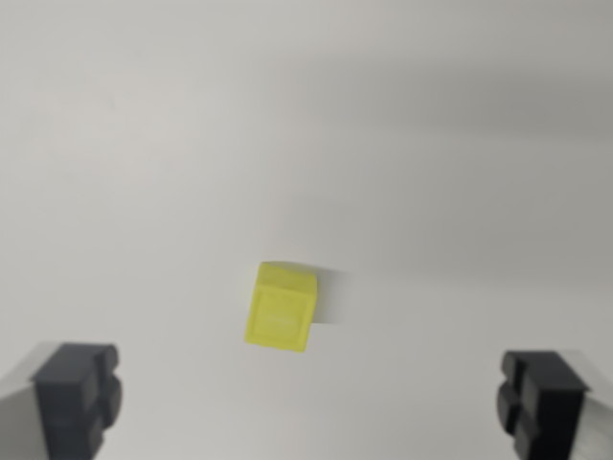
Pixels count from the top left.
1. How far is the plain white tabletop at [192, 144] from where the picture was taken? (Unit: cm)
Depth: 42.3 cm.
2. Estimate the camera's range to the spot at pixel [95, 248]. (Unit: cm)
It's 44.9 cm away.
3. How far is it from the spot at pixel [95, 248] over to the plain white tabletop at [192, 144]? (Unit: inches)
approx 5.3 in
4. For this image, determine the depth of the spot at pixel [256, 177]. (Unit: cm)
The depth is 43.1 cm.
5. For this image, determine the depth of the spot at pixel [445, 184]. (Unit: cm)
It's roughly 43.3 cm from the lens.
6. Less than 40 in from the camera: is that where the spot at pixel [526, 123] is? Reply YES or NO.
YES
